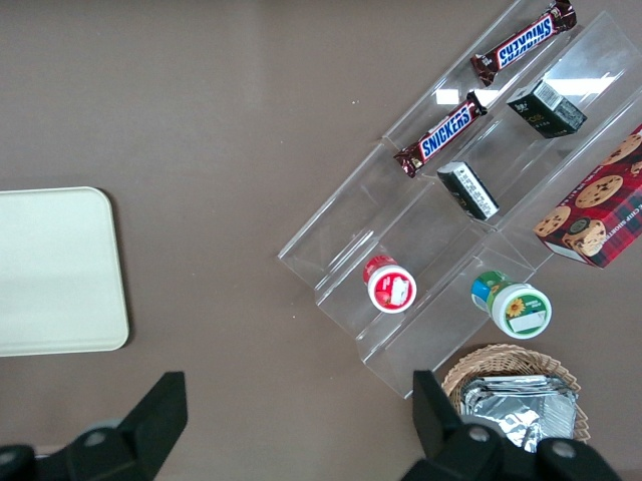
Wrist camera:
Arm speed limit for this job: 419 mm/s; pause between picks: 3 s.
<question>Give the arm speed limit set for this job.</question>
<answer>419 mm/s</answer>
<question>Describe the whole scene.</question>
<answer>A clear plastic organizer sits on a brownish-grey surface, holding two chocolate bars, two small dark boxes, a red and white container and a white tub with a green label. A red plaid box with cookies on it is at the right, a pale tray is at the left, and a wicker basket with a foil packet is near the bottom. Two black gripper fingers reach in from the bottom edge.</answer>
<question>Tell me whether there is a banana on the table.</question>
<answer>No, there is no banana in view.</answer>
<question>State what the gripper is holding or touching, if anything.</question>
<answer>The gripper isn't visibly holding anything.</answer>
<question>I want the one farther from the camera, the red-lidded seen at (389,285) or the spot at (432,14).</question>
<answer>The spot at (432,14).</answer>
